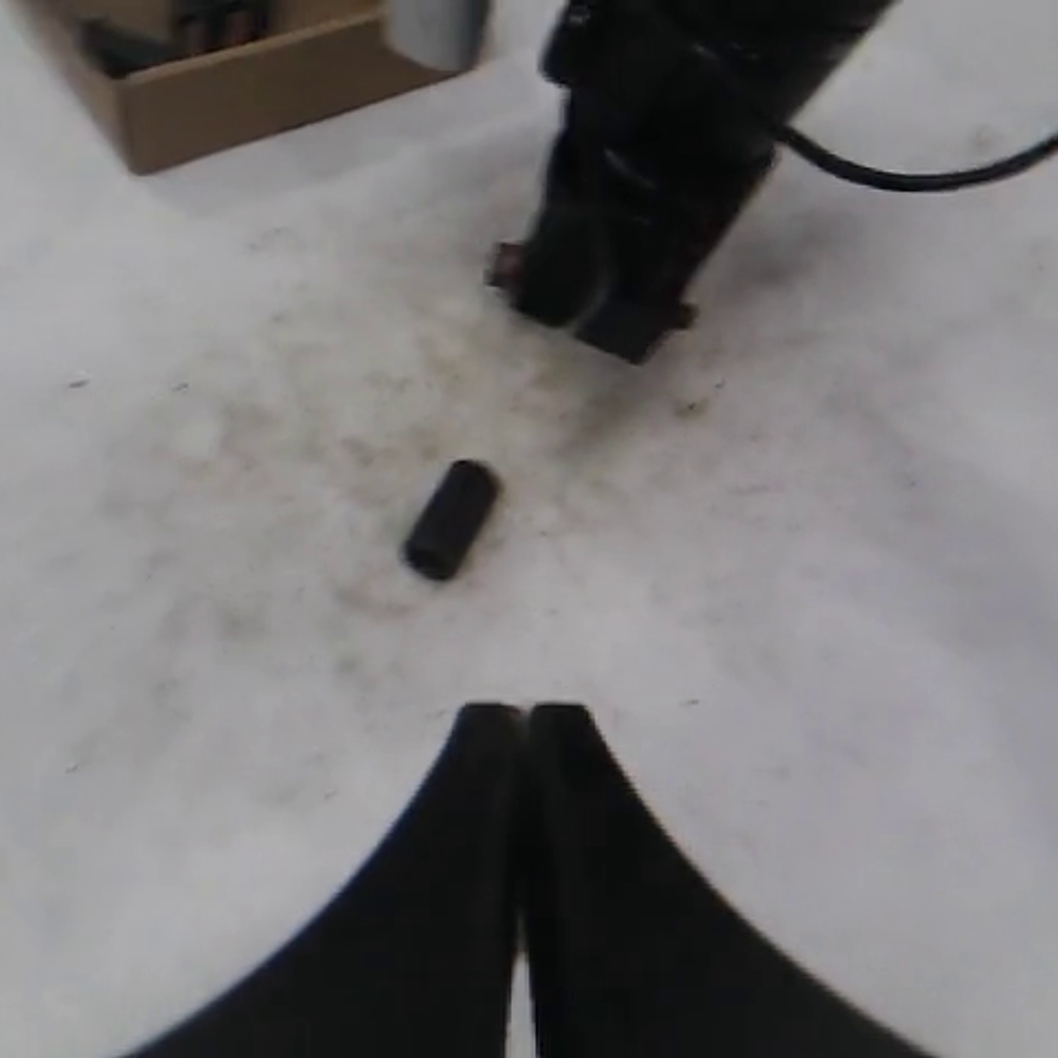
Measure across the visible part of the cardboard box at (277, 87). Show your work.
Actual size ≈ 12.7 cm
Opposite edges: (76, 87), (419, 87)
Size in the image = 419 - 76 = 343 px
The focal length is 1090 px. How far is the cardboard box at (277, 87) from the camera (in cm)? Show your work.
Depth = focal length · actual size / size in the image = 1090 · 12.7 / 343 = 40.4 cm
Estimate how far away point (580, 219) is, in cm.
27.9
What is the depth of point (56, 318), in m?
0.346
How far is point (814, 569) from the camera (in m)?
0.347
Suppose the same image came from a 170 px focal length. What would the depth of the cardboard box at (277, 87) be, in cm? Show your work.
Depth = focal length · actual size / size in the image = 170 · 12.7 / 343 = 6.3 cm
